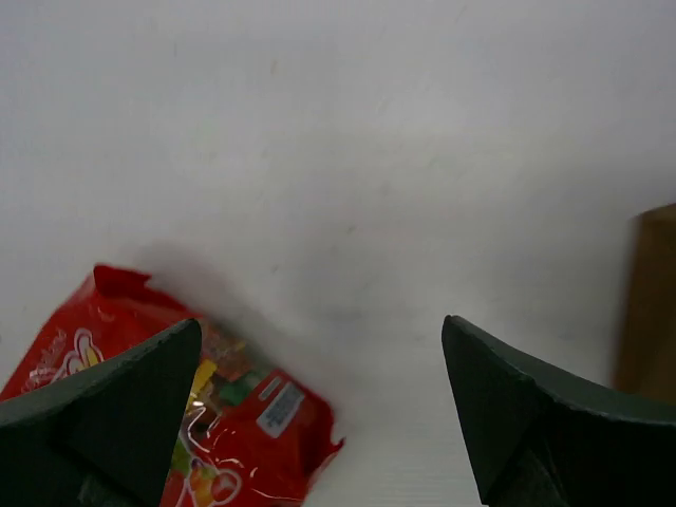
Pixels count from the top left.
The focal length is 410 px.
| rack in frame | No. |
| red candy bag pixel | [259, 423] |
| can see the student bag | No. |
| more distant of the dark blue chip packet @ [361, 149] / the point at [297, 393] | Not visible. |
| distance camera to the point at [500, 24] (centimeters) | 24.9 |
